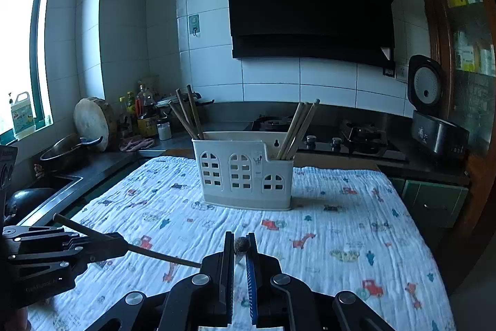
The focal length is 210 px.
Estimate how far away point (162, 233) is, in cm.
37.5
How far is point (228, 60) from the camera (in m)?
1.09
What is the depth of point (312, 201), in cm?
44.3
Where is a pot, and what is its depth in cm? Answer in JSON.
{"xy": [67, 152], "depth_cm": 73.1}
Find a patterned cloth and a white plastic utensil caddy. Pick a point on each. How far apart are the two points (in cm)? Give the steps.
Patterned cloth: pixel (347, 233), depth ≈ 34.3 cm
White plastic utensil caddy: pixel (240, 174), depth ≈ 40.3 cm
Difference across the image ≈ 22.3 cm
Depth difference = 40.3 - 34.3 = 6.0 cm
Straight-line distance = √(difference across the image² + depth difference²) = √(22.3² + 6.0²) = 23.1 cm
